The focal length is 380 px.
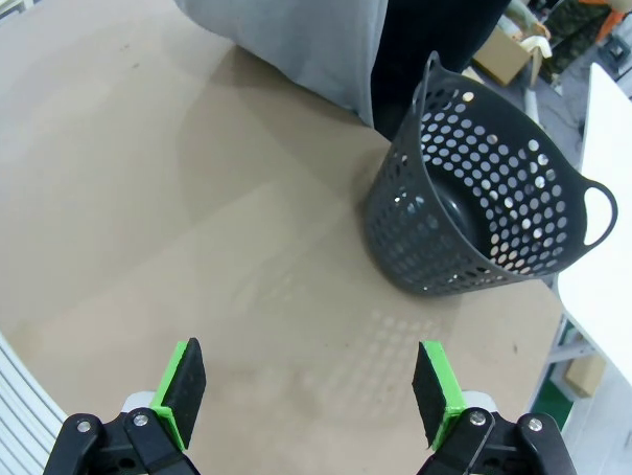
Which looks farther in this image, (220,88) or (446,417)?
(220,88)

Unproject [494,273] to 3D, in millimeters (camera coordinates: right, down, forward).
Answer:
(168, 33, 328)

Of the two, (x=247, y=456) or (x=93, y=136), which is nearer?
(x=247, y=456)

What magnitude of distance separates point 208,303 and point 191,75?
358mm

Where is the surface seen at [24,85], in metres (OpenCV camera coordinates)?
(-0.483, -0.256, 0.459)

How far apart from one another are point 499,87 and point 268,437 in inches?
95.28

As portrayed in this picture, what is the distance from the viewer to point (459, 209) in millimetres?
556

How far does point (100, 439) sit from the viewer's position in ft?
0.266

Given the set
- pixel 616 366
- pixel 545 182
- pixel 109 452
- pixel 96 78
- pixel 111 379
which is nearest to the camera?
pixel 109 452

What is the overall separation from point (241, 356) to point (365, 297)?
171 mm

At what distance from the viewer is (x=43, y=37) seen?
1.648 ft

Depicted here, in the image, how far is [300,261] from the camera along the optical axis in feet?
1.553

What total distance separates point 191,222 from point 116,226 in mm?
97

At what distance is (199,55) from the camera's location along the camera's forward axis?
557 mm

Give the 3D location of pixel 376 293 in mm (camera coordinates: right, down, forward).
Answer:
(78, 72, 483)

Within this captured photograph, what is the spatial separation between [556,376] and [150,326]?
1.488 metres

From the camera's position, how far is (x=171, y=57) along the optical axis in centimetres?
54.4

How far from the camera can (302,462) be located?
1.257ft

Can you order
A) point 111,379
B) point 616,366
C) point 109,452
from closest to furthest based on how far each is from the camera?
point 109,452, point 111,379, point 616,366

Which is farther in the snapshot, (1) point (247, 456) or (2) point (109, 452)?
(1) point (247, 456)

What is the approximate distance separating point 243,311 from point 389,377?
0.646 ft

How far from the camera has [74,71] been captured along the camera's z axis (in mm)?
491

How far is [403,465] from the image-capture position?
408 millimetres
